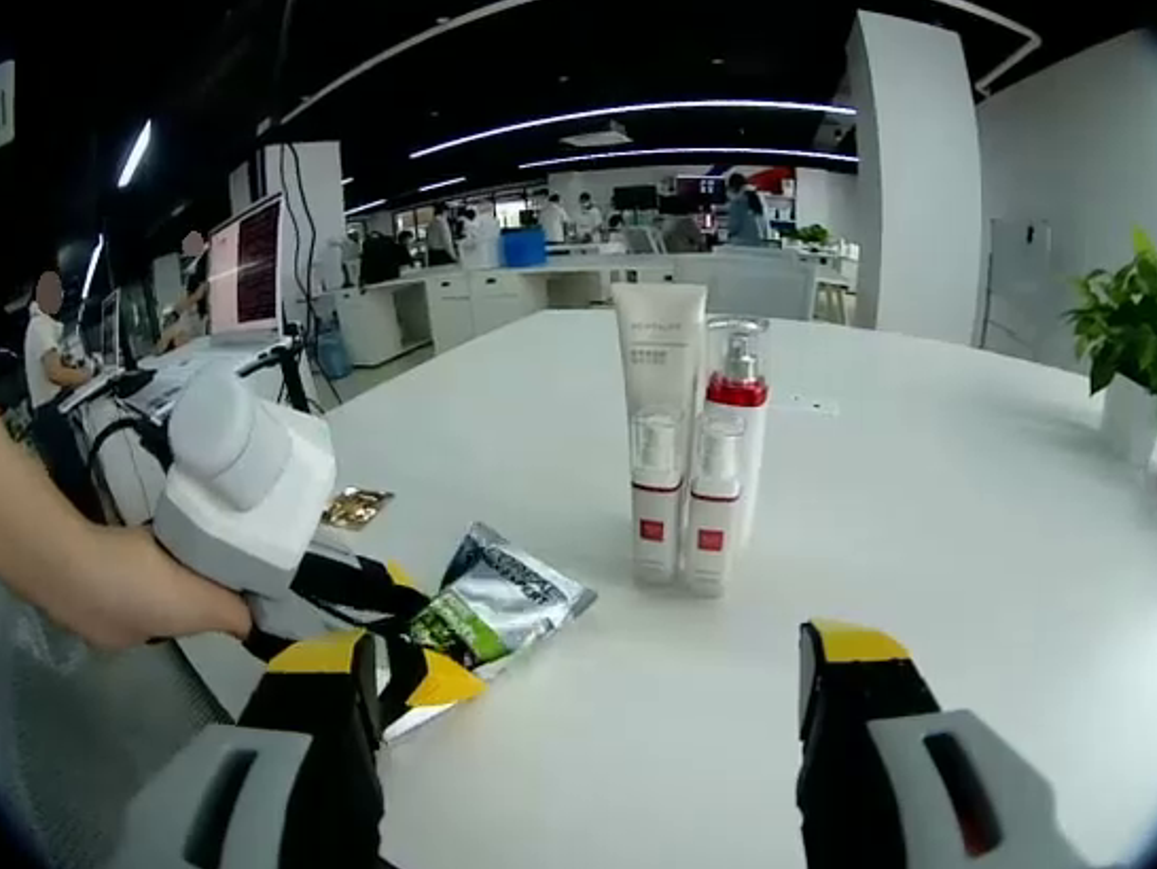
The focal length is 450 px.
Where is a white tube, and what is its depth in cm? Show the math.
Pixel: (660, 314)
Edges: (659, 285), (659, 581)
Span in pixels = 581 - 285 = 296 px
Real span ≈ 19.1 cm
Depth = focal length * real span / span in pixels = 450 * 19.1 / 296 = 29.0 cm
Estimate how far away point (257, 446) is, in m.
0.121
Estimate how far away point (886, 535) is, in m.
0.300
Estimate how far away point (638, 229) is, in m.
3.465
